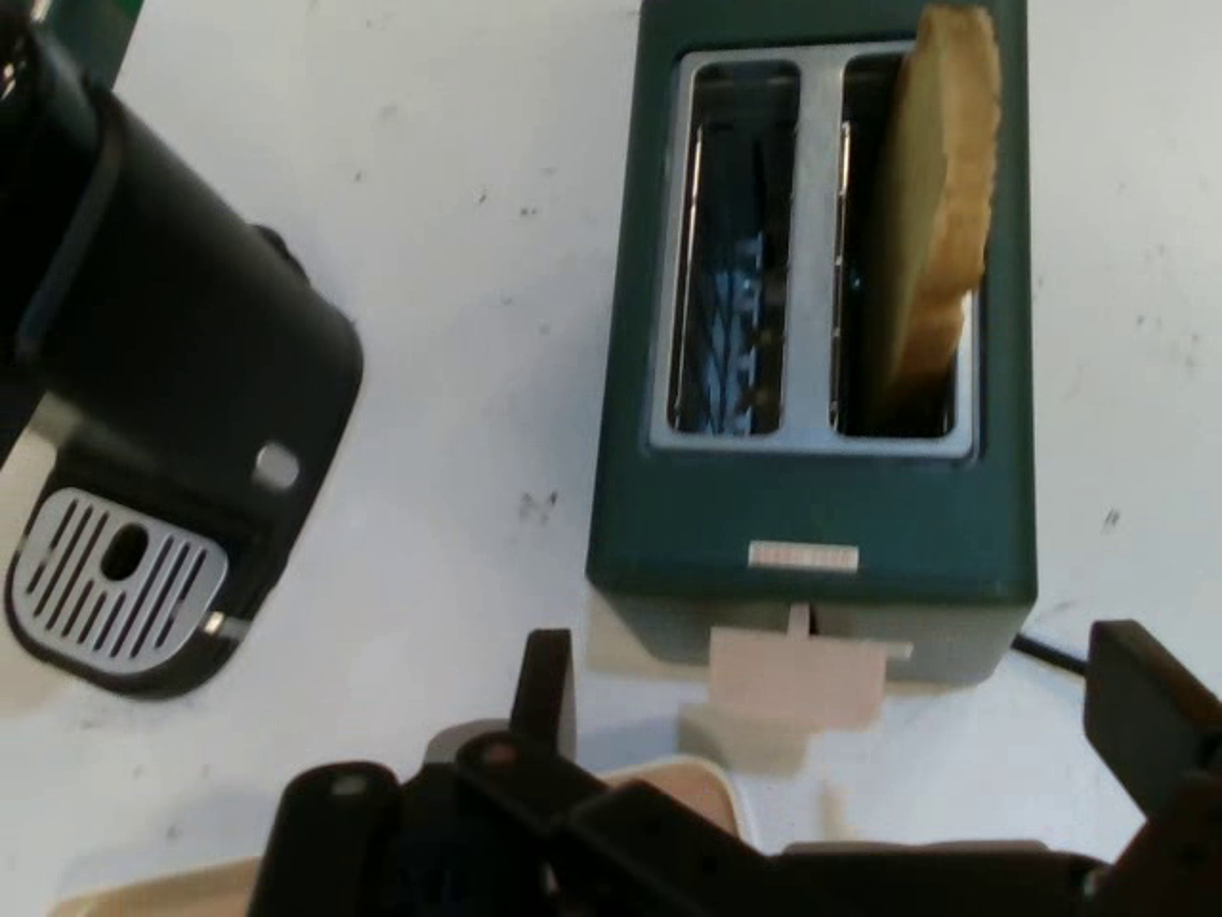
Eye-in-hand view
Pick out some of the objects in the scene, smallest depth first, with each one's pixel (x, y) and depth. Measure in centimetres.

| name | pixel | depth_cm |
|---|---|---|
| bread slice | [930, 220] | 30.8 |
| green toaster | [737, 463] | 33.7 |
| black coffee machine | [191, 386] | 44.3 |

